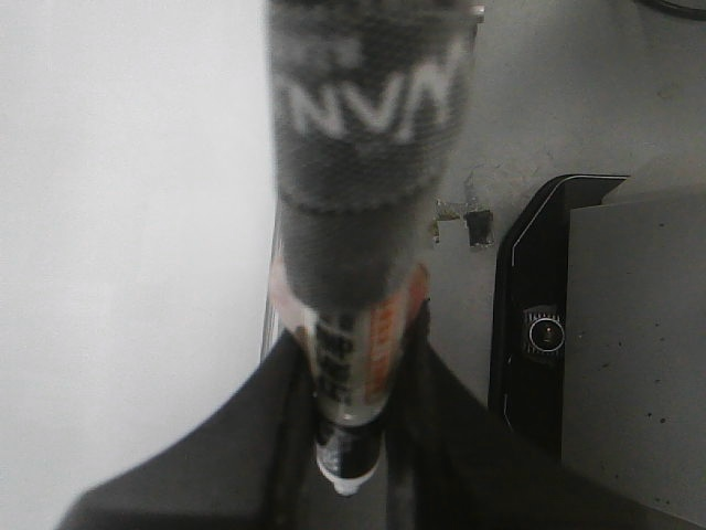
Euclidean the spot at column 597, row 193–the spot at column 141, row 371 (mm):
777
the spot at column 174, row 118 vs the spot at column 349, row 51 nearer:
spot at column 349, row 51
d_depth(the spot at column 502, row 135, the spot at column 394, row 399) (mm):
949
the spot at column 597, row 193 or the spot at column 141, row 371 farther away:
spot at column 597, row 193
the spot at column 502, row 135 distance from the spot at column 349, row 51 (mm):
1037
